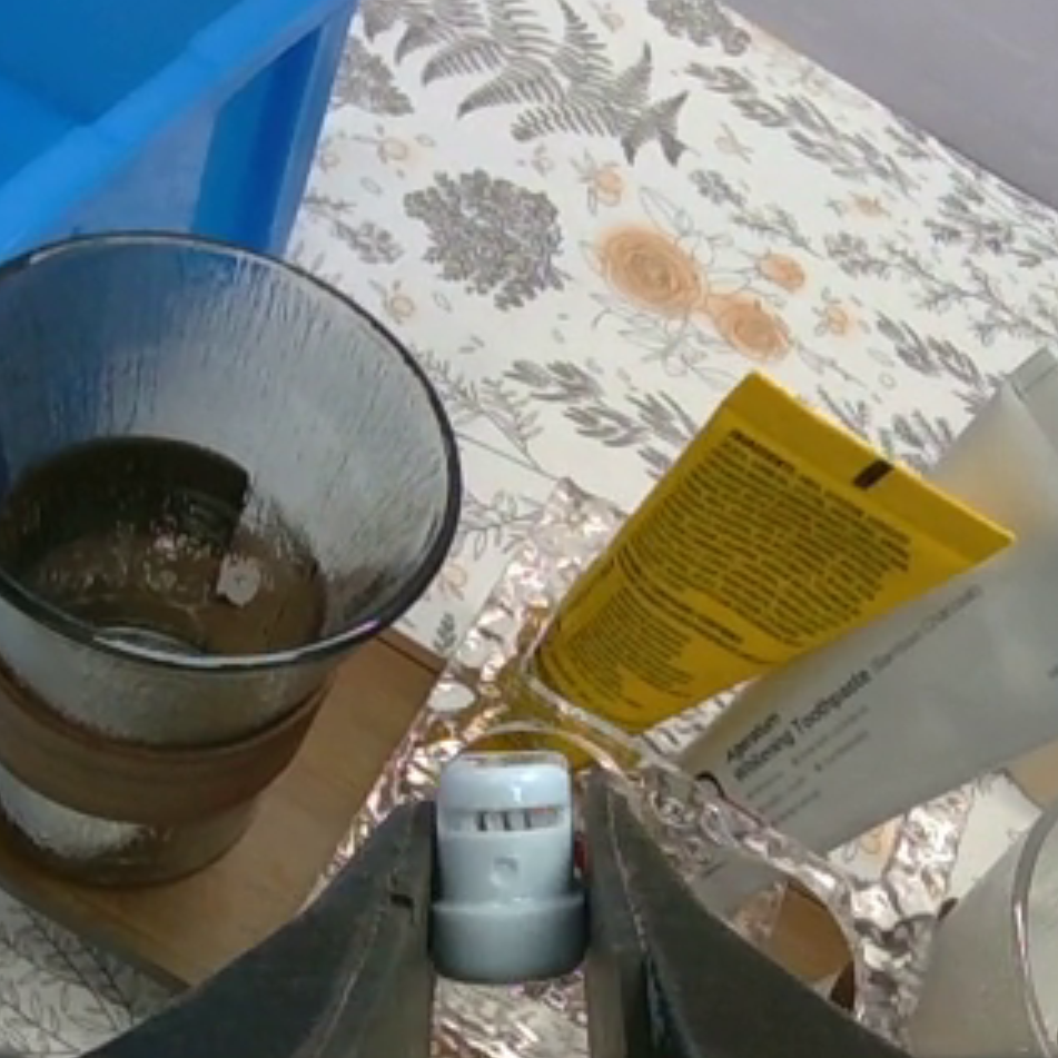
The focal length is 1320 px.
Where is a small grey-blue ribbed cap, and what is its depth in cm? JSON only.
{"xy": [515, 859], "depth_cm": 12.9}
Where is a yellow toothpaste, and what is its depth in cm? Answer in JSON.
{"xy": [765, 555], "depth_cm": 19.9}
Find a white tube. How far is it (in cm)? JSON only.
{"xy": [1019, 635], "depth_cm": 19.4}
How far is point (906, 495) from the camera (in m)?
0.183
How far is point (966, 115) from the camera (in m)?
0.591
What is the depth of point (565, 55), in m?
0.508
